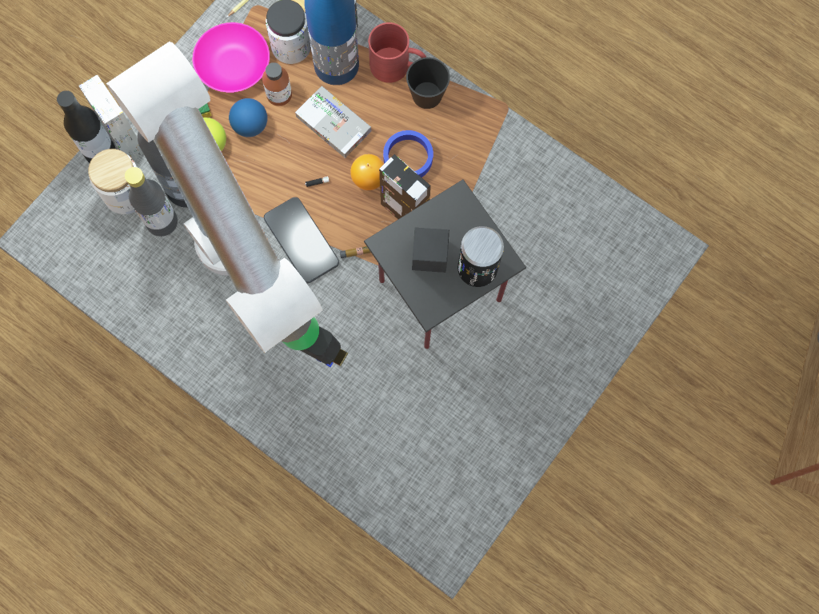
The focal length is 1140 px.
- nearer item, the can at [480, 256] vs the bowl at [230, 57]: the can
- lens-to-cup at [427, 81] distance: 2.20 metres
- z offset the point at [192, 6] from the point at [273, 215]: 0.81 metres
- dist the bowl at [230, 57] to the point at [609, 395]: 1.17 metres
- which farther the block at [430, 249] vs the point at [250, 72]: the point at [250, 72]
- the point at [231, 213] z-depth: 1.48 metres
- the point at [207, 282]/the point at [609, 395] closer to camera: the point at [207, 282]
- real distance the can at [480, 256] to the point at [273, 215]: 0.52 metres
